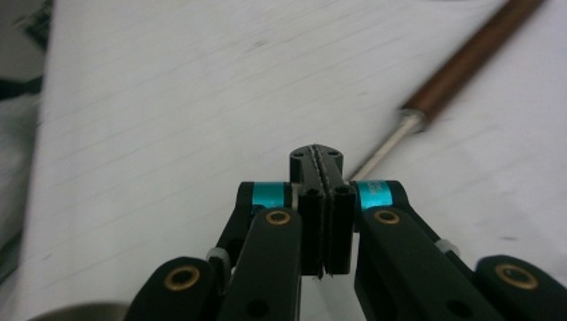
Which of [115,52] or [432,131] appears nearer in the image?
[432,131]

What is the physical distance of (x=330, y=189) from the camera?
7.5cm

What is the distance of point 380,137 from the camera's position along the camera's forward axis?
14.2 centimetres

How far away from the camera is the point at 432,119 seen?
138 mm

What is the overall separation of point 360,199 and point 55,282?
0.15 meters

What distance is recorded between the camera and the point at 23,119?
28.1cm

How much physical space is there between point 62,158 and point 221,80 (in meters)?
0.11

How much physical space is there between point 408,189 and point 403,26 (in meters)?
0.11

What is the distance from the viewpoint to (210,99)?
18.2 centimetres

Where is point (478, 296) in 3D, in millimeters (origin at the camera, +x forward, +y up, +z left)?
(47, -22, -31)

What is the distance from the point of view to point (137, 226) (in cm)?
14.4

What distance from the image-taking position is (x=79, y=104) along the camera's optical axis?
0.20 meters

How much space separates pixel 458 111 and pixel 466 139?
17 mm

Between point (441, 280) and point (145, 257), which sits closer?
point (441, 280)

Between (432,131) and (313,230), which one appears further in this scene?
(432,131)

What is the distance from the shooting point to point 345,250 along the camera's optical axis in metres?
0.08

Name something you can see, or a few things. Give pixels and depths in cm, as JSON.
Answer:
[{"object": "handle", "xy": [468, 60], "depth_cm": 14.8}]

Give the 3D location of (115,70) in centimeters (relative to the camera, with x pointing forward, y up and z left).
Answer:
(21.8, 6.8, 12.7)
